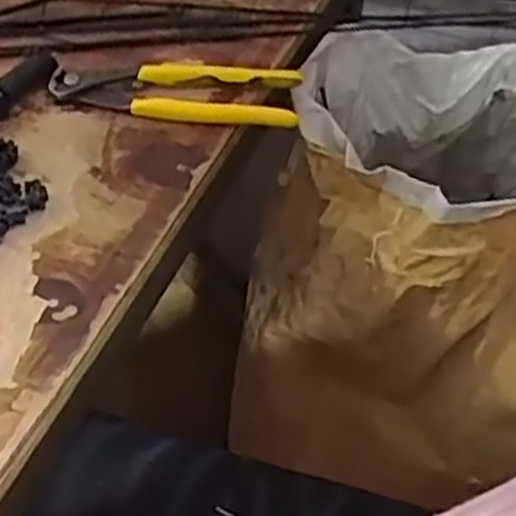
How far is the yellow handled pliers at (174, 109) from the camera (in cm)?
54.1
